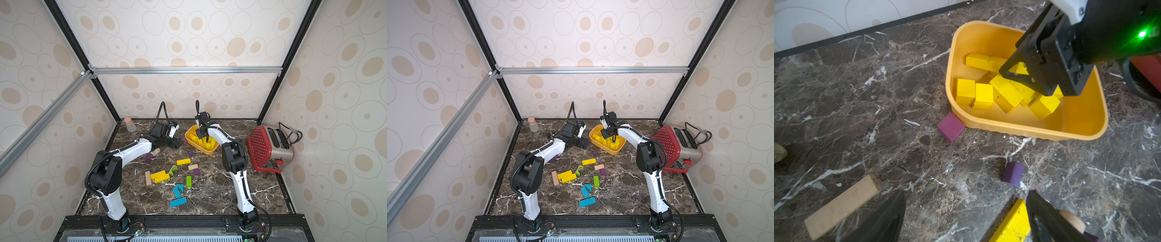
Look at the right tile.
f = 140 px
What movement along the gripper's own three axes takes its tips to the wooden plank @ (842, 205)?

5.8 in left, 2.8 in down, 1.5 in forward

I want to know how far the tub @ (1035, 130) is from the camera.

approx. 6.8 in

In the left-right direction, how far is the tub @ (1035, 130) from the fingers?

3.5 in right

